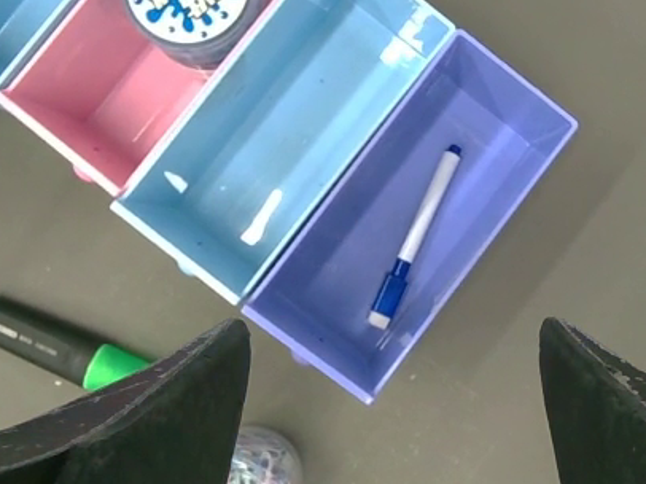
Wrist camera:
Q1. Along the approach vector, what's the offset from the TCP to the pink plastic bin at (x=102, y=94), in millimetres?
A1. 216 millimetres

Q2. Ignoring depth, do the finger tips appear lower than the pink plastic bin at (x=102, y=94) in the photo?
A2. yep

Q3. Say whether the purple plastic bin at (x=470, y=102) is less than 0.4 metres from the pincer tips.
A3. yep

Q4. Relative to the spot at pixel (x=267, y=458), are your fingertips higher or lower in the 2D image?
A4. higher

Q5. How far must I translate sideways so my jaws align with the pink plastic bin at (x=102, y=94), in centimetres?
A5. 17.1 centimetres to the left

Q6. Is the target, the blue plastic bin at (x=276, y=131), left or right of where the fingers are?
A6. left

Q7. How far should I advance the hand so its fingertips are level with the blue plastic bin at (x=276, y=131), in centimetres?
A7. 20.5 centimetres

